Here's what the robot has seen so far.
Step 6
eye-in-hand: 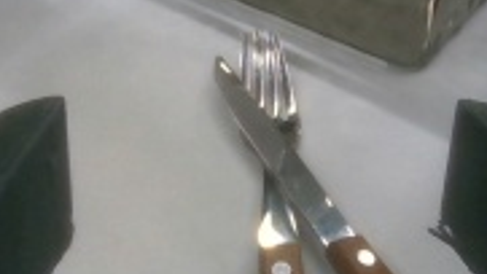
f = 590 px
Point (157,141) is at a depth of 0.24 meters.
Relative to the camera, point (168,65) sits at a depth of 0.27 meters.
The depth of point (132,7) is 0.31 meters.
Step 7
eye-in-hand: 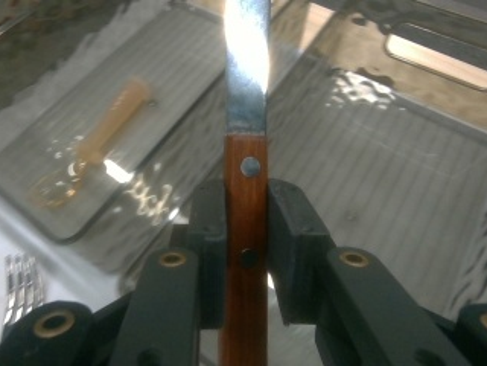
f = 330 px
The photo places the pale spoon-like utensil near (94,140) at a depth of 0.25 meters.
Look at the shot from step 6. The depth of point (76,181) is 0.23 meters.
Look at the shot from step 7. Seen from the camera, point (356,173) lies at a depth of 0.26 meters.
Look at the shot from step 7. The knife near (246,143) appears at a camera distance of 0.08 meters.
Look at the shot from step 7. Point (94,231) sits 0.16 meters from the camera.
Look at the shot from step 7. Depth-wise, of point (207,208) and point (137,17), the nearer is point (207,208).
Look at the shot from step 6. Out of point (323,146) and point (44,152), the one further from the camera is point (323,146).
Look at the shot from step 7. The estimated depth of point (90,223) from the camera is 0.15 meters.
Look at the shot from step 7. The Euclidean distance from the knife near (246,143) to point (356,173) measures 0.19 meters.
